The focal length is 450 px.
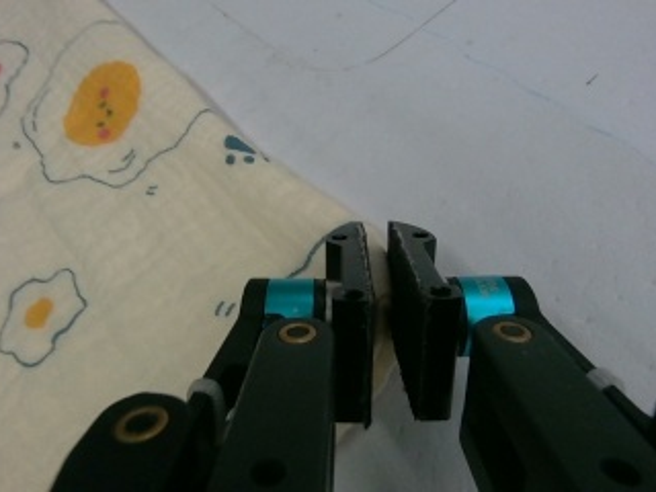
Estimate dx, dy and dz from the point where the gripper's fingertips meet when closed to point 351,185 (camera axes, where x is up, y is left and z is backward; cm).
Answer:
(2.6, 0.2, -1.9)

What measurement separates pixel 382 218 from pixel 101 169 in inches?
4.12

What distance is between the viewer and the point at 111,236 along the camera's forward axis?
0.476 feet

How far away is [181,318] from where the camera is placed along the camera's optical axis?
0.127m

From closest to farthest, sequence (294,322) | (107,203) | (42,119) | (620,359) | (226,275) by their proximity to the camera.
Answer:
(294,322) → (620,359) → (226,275) → (107,203) → (42,119)

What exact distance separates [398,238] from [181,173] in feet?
0.286

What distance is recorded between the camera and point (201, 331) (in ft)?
0.402

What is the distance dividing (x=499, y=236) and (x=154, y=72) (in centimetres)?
14.2

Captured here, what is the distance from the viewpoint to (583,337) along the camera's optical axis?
100mm

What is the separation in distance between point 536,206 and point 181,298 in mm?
101

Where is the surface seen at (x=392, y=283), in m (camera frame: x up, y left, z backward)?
(-0.008, -0.014, -0.096)

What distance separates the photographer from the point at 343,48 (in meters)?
0.155

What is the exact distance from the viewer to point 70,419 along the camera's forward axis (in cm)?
12.2

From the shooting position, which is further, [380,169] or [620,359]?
[380,169]

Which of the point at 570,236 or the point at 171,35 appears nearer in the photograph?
the point at 570,236

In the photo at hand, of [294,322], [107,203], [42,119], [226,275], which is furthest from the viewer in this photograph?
[42,119]

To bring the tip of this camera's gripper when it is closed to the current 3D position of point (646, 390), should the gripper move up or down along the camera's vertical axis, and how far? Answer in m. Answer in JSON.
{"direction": "down", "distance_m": 0.022}

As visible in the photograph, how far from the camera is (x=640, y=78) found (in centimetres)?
12.3

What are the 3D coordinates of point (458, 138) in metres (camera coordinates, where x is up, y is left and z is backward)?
(0.031, -0.038, -0.129)

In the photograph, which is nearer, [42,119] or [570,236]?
[570,236]

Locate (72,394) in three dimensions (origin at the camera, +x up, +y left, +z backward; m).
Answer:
(-0.042, 0.072, -0.125)

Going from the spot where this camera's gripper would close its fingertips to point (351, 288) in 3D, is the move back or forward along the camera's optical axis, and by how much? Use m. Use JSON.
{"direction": "back", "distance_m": 0.034}

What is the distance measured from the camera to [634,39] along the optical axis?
128 mm

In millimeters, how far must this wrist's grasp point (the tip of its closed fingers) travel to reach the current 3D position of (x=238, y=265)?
39

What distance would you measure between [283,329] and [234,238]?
68mm

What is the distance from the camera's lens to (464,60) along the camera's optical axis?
14.0cm

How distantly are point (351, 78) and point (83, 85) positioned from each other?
0.113 meters
